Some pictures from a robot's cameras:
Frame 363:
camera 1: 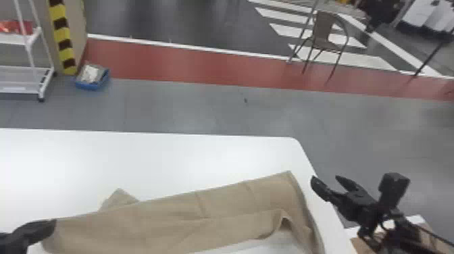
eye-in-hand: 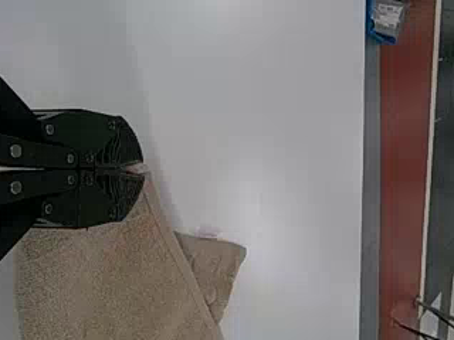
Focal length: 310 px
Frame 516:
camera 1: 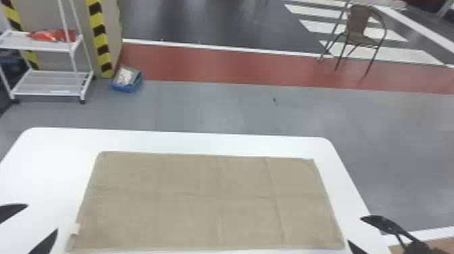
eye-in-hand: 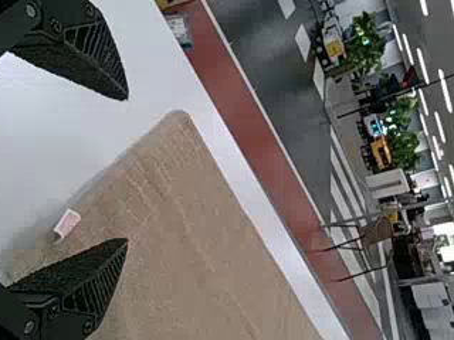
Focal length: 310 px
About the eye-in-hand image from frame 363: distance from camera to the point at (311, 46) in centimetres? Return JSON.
{"result_cm": 37}
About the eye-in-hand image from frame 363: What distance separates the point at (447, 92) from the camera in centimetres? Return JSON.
{"result_cm": 266}
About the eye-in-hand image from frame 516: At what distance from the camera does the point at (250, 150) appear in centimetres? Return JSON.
{"result_cm": 266}
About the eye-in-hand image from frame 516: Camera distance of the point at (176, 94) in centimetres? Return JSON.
{"result_cm": 51}
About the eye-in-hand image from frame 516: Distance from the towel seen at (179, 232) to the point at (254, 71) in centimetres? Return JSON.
{"result_cm": 326}
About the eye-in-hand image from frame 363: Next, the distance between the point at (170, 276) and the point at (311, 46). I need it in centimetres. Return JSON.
{"result_cm": 31}
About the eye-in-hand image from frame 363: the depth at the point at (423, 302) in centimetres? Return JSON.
{"result_cm": 305}
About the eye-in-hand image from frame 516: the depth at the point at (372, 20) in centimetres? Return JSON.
{"result_cm": 934}
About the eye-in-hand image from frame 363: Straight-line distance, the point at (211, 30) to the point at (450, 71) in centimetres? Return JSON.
{"result_cm": 320}
